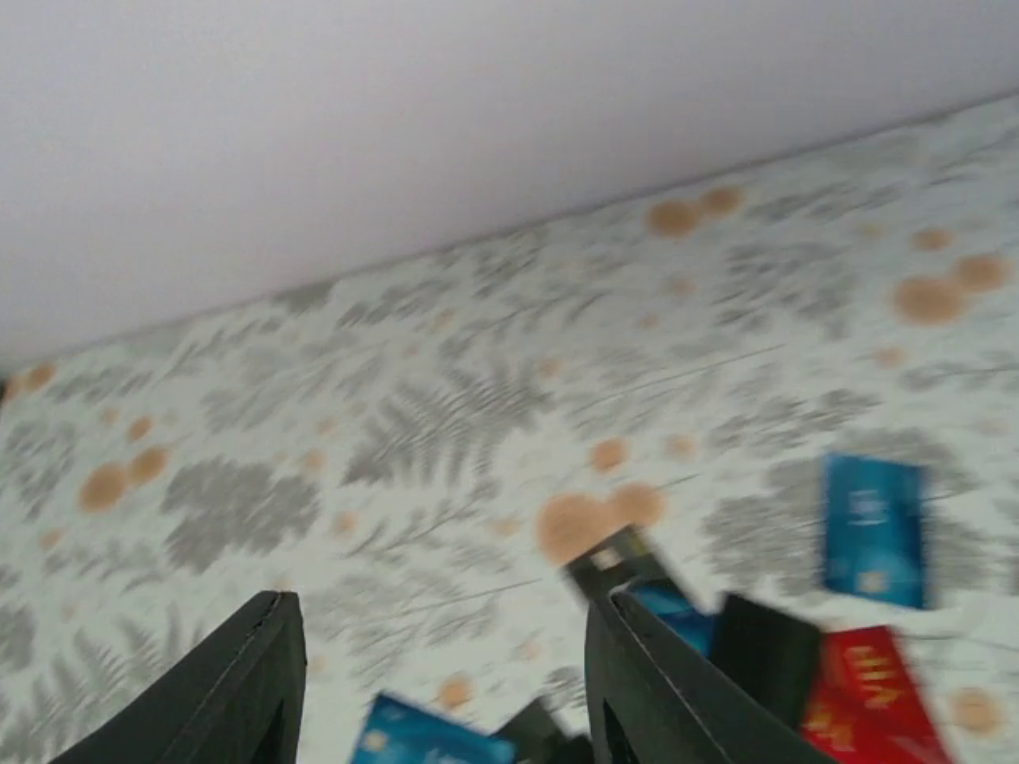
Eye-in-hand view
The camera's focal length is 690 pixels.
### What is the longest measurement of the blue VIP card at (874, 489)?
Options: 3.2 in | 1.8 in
3.2 in

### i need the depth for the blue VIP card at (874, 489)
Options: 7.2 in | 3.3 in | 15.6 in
15.6 in

